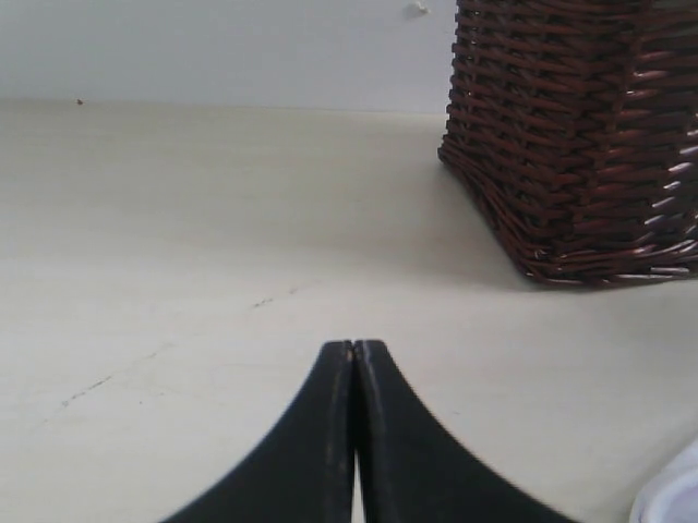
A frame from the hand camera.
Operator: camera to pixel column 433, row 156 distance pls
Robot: 581mm
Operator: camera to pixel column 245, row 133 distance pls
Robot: 598mm
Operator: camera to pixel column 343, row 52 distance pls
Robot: 633mm
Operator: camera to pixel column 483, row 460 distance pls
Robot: 291mm
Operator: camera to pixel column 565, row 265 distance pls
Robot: 402mm
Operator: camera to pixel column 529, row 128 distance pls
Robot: 393mm
